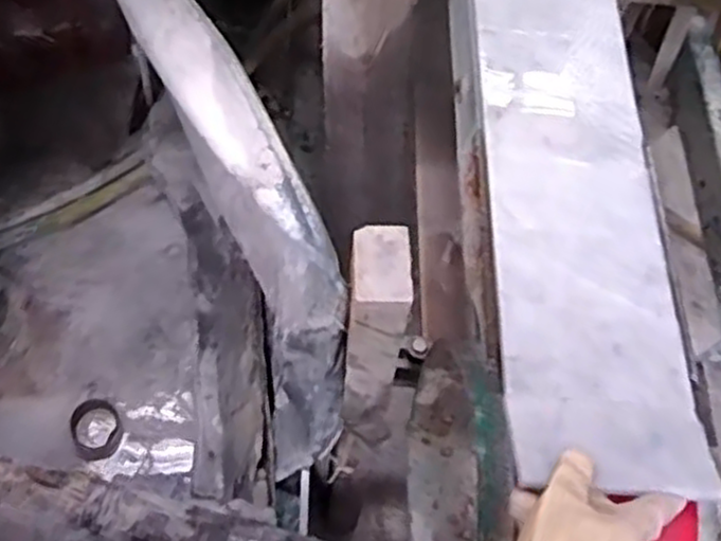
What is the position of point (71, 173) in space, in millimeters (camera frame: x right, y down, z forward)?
(-555, -187, 1443)

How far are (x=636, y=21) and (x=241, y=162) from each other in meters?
1.168

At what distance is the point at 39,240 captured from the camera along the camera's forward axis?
54.55 inches

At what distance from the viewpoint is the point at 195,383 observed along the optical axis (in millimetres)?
1322

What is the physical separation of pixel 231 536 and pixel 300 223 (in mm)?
398

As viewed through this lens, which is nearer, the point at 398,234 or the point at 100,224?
the point at 398,234

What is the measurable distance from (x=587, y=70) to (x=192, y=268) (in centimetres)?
86.5

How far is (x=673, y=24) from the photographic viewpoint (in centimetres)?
156.8

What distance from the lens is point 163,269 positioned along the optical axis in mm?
1418

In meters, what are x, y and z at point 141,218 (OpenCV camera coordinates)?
(-0.411, -0.098, 1.422)

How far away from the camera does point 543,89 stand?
2.461ft

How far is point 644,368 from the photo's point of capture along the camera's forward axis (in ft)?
2.173

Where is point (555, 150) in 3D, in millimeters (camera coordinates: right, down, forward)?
(169, -108, 722)

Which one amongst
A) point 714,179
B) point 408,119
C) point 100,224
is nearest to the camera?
point 408,119

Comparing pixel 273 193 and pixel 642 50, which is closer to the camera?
pixel 273 193

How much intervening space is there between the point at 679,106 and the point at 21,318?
52.74 inches

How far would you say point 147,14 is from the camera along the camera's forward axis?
34.70 inches

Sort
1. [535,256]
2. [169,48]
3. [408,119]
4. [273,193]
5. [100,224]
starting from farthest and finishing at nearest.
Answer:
[100,224] > [408,119] > [169,48] > [273,193] > [535,256]

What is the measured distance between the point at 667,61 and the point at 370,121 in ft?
2.940

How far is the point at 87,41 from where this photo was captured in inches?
56.95

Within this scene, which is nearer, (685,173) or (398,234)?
(398,234)

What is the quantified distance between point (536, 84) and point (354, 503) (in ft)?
2.256

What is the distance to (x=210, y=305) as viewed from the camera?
4.622 ft
